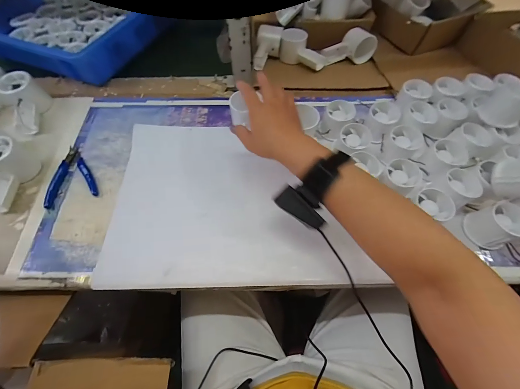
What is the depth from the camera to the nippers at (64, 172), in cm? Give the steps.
Opposite edges: (43, 203), (98, 188)
Physical size across the line of sight ≈ 9.8 cm
Size in the image = sqrt((98 - 43)^2 + (203 - 188)^2) = 57 px
Focal length ≈ 240 px
Depth = focal length * physical size / size in the image = 240 * 9.8 / 57 = 41.3 cm
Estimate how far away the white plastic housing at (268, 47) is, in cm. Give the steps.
Opposite edges: (269, 25), (261, 70)
Physical size across the line of sight ≈ 10.5 cm
Size in the image = sqrt((269 - 261)^2 + (70 - 25)^2) = 46 px
Depth = focal length * physical size / size in the image = 240 * 10.5 / 46 = 54.8 cm
